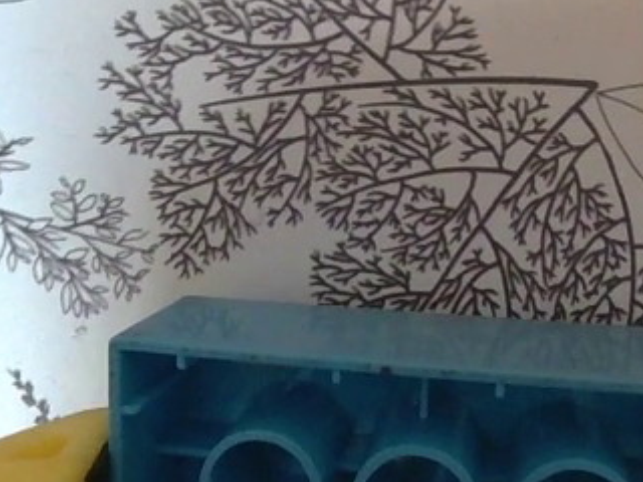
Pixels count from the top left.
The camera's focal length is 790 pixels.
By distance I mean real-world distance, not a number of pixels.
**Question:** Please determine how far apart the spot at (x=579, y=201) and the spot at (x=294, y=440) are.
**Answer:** Just about 4 centimeters.

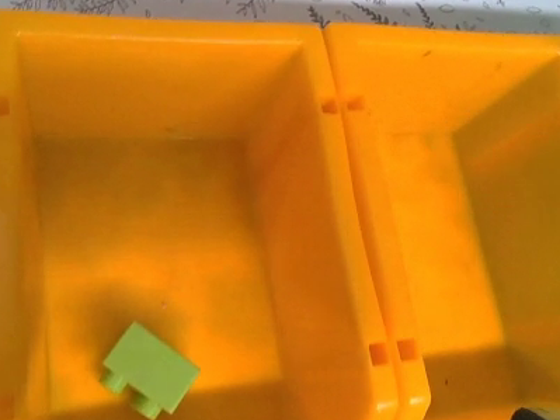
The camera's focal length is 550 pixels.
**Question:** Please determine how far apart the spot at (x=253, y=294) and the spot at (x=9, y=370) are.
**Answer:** Just about 12 centimeters.

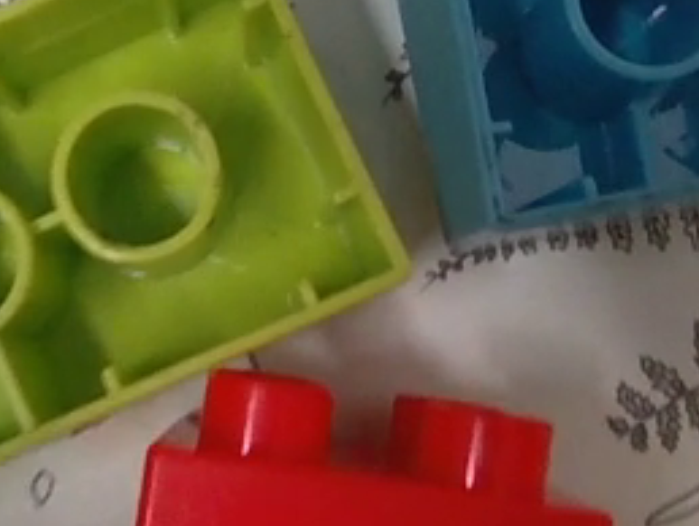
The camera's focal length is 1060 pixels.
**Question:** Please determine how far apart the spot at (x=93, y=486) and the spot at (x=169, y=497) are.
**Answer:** Just about 3 centimeters.

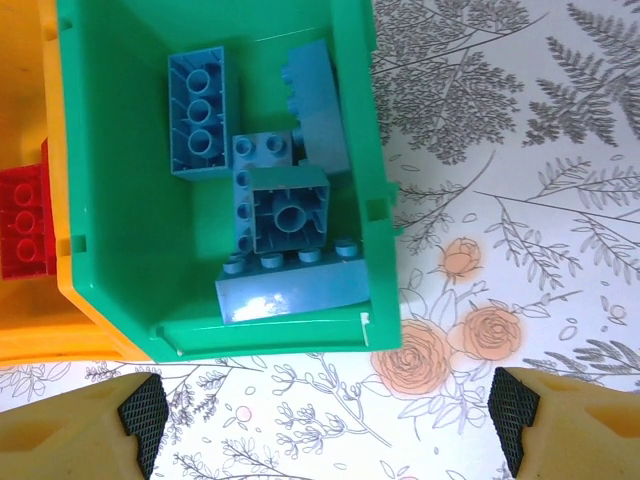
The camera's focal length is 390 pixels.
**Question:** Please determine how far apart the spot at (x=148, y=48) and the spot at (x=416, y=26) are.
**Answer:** Just about 14 centimeters.

